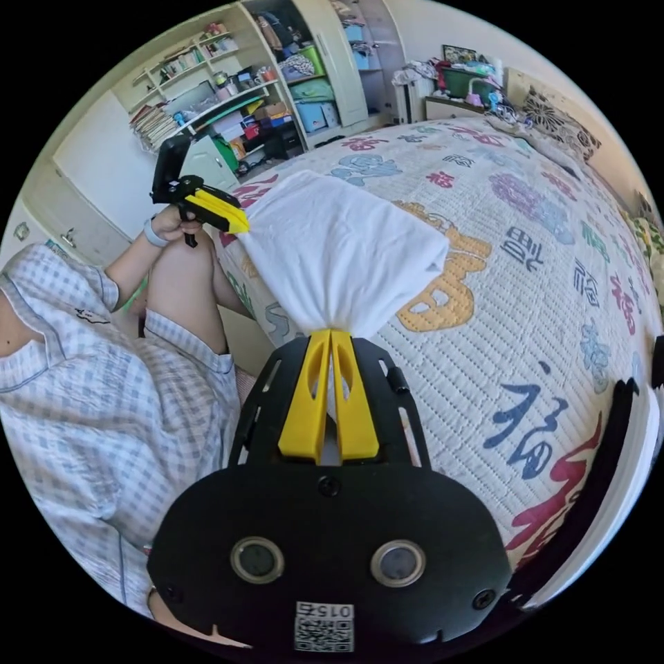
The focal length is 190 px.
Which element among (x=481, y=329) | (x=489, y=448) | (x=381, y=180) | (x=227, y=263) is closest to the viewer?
(x=489, y=448)

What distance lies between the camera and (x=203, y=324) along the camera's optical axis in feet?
1.193

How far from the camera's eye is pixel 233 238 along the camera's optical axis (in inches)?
10.84

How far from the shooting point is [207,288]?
36.2 centimetres

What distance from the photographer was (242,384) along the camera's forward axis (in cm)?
40.4

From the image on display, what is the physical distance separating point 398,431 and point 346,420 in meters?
0.020

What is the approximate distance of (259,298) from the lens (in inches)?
9.72

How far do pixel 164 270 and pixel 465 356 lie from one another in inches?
19.94

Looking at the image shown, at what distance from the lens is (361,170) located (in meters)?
0.274

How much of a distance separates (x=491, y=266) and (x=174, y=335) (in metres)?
0.510

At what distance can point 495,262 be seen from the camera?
0.159 m

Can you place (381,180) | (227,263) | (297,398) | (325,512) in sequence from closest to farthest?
(325,512)
(297,398)
(381,180)
(227,263)

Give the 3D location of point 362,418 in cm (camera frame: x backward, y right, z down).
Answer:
(-6.8, 1.1, 3.0)

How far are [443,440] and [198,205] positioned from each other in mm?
377

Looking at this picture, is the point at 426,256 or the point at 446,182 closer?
the point at 426,256

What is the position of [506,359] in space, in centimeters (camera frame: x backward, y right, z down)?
(-12.7, 14.9, 1.9)

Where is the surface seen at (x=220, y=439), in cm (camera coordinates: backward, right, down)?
(-24.0, -17.0, 15.4)

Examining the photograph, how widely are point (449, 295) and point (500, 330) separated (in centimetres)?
5.9

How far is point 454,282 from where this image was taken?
16.7cm

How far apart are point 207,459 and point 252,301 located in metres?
0.238

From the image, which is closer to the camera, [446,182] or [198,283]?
[446,182]

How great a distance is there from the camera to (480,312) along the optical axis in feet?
0.489
